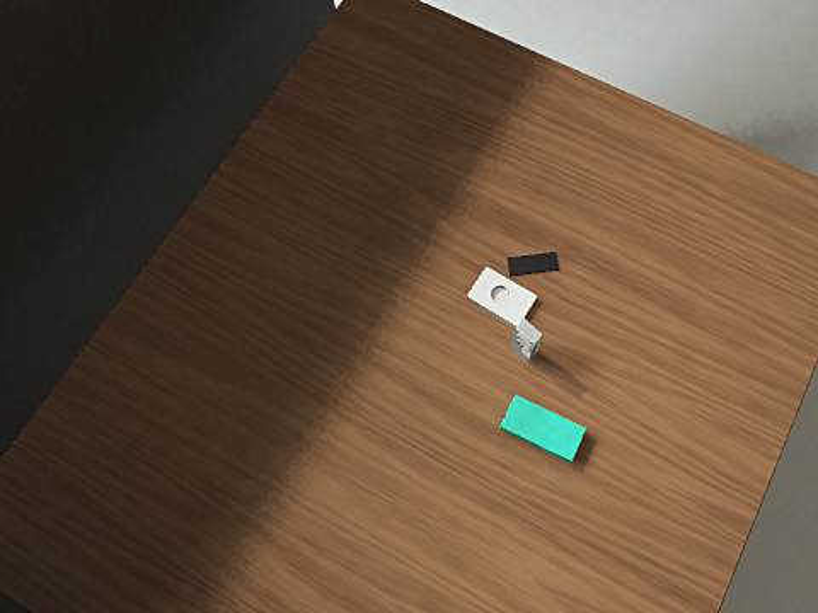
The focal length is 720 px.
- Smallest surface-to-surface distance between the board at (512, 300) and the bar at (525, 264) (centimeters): 0.8
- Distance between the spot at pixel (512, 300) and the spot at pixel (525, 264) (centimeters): 5.6
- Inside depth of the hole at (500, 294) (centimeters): 0.9
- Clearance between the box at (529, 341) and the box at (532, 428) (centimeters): 4.8
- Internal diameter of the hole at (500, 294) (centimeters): 2.4
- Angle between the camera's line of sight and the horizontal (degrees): 70
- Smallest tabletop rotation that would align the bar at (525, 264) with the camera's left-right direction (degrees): 6
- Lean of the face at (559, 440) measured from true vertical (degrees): 90
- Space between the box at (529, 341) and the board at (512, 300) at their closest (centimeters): 1.2
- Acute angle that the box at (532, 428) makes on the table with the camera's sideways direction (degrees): 28
